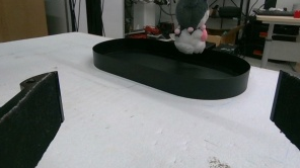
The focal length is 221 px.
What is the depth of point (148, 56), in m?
0.479
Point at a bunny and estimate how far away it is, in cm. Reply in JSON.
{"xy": [192, 14], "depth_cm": 35.7}
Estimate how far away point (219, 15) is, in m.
2.834
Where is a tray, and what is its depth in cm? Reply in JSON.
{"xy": [211, 83], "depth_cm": 27.9}
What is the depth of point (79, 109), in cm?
26.3
